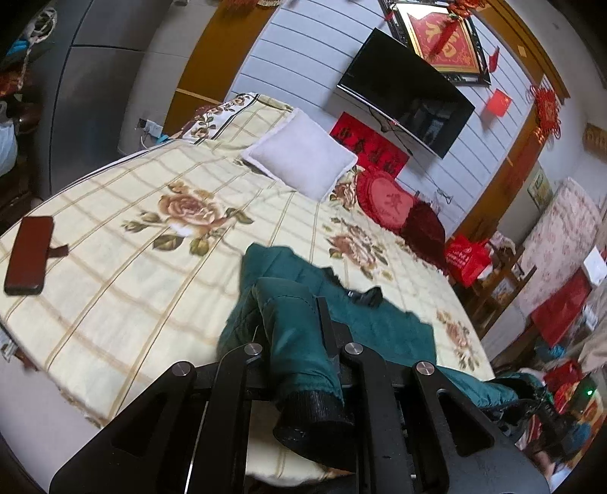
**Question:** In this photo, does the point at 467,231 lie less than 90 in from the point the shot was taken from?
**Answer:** yes

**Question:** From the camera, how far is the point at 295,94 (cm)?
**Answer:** It's roughly 106.4 cm from the lens.

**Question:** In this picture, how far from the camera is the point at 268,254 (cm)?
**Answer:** Maybe 42.1 cm.

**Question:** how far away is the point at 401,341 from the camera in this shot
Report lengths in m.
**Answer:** Depth: 0.383 m.

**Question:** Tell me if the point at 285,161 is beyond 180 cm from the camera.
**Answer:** no

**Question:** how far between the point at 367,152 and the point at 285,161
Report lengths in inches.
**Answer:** Just about 24.1 in.

